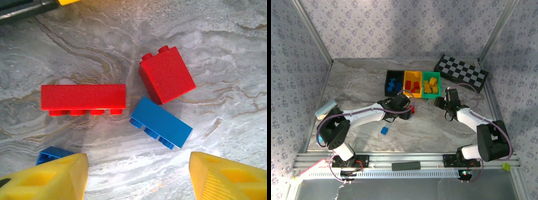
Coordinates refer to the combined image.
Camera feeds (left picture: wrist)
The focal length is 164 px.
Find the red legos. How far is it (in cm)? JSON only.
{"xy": [83, 97], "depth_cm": 12.4}
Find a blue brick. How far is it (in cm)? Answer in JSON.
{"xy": [162, 122], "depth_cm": 12.8}
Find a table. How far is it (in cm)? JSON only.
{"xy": [233, 50], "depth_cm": 17.2}
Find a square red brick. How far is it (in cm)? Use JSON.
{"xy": [167, 74], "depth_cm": 13.1}
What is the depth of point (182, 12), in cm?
17.0
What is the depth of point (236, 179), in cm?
7.0
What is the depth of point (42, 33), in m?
0.155
